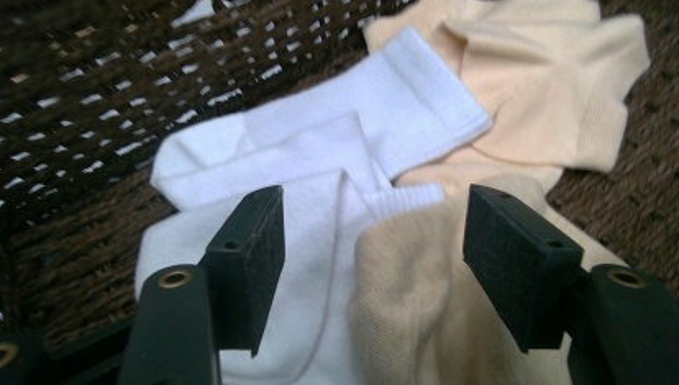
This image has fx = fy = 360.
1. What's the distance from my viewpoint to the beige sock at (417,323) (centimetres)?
roughly 10.4 cm
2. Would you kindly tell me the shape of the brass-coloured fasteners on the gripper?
They are round.
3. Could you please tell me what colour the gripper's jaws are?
The gripper's jaws are black.
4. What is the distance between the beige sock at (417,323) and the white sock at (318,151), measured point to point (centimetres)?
roughly 7.7 cm
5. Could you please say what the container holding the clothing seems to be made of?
It seems to be made of a woven, wicker-like material.
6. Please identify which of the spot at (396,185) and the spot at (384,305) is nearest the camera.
the spot at (384,305)
